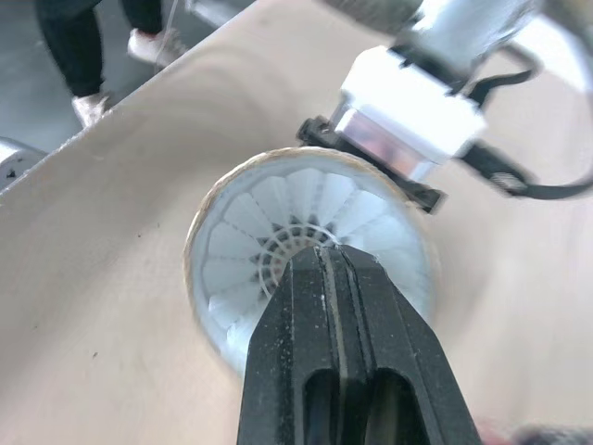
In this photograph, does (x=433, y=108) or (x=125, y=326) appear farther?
(x=125, y=326)

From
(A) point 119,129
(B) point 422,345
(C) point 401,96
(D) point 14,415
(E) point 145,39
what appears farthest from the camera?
(E) point 145,39

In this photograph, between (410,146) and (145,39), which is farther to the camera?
(145,39)

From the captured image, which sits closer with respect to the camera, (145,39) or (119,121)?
(119,121)

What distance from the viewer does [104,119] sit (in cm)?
26.4

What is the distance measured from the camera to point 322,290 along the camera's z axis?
7.0cm

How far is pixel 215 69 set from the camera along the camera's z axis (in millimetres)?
308

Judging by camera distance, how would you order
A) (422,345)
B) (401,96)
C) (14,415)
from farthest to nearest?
(14,415)
(401,96)
(422,345)

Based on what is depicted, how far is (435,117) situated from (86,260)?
0.21 meters

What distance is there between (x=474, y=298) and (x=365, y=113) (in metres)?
0.22

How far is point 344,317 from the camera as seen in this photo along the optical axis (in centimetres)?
6.5

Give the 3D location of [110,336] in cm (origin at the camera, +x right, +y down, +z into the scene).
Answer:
(-10.8, 6.5, 20.7)

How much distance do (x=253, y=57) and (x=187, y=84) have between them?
6.9 centimetres

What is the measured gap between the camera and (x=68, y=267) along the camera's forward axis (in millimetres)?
215

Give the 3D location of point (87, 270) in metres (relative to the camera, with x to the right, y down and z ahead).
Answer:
(-0.128, 0.028, 0.218)

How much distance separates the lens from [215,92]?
298 millimetres

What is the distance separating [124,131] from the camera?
0.26 m

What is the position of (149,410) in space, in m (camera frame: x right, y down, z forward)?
(-0.082, 0.102, 0.197)

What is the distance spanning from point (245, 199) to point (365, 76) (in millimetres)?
55

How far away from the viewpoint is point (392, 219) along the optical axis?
117mm

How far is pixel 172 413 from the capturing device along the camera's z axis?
0.20m

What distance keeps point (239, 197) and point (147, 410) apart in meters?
0.15
